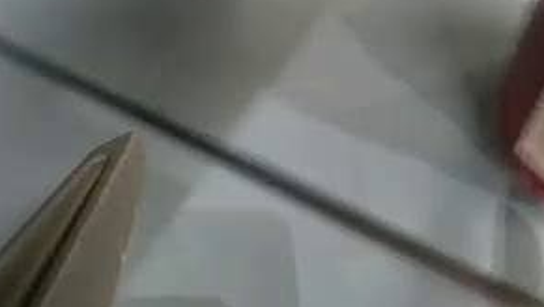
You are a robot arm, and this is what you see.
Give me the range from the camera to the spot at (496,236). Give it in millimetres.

155 millimetres

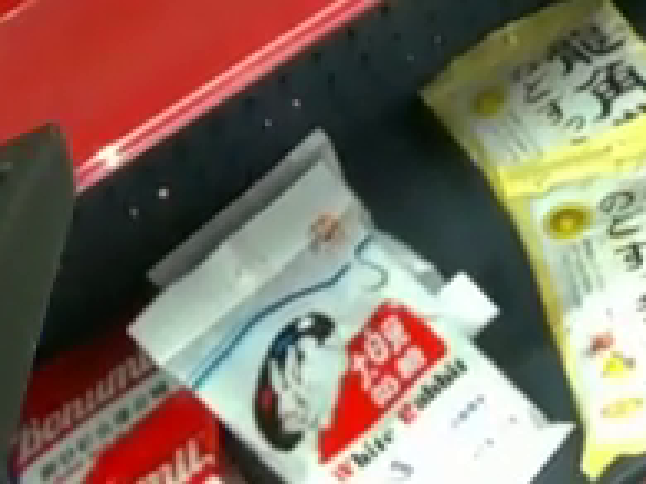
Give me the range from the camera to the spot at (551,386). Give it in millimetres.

565 millimetres

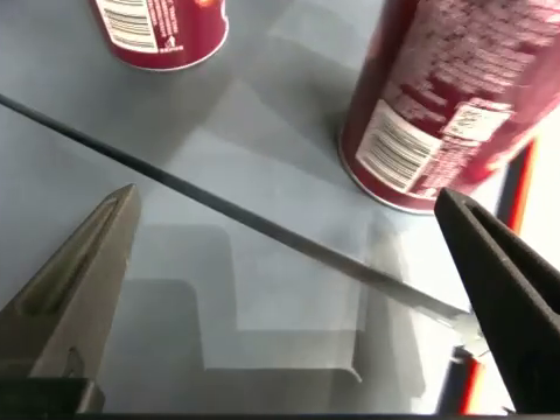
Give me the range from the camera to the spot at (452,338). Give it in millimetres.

140 millimetres

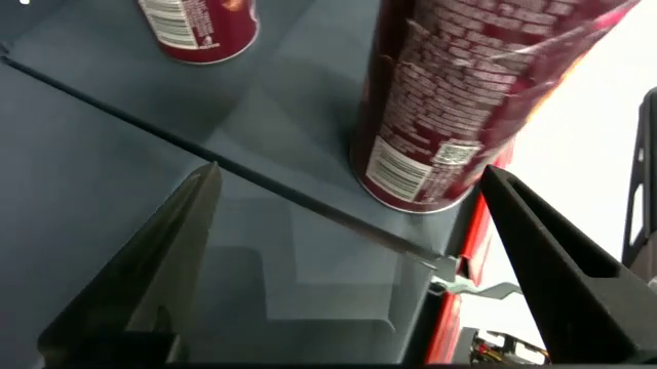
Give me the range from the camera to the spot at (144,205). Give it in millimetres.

170 millimetres

